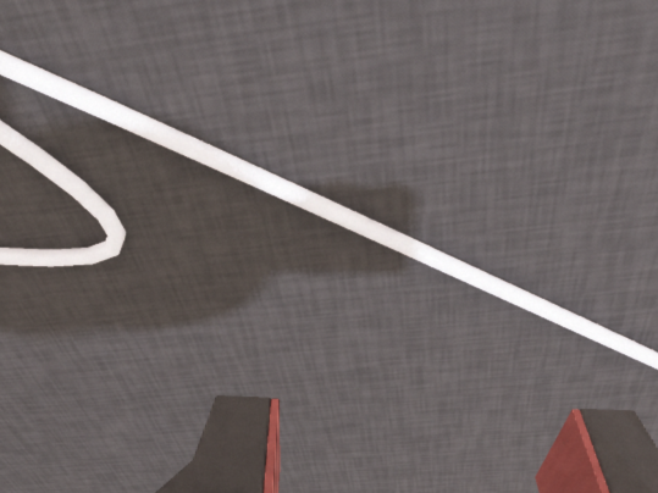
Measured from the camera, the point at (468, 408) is 23.4 centimetres away.
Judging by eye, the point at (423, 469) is 26.3 centimetres from the camera.
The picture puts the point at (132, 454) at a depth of 25.6 centimetres.
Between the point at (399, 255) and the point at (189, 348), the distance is 8.3 centimetres.
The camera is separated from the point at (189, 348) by 21.2 centimetres.
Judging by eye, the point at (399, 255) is 18.5 centimetres from the camera.
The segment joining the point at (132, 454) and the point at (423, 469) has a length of 12.7 centimetres.
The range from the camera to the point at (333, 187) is 16.9 centimetres.
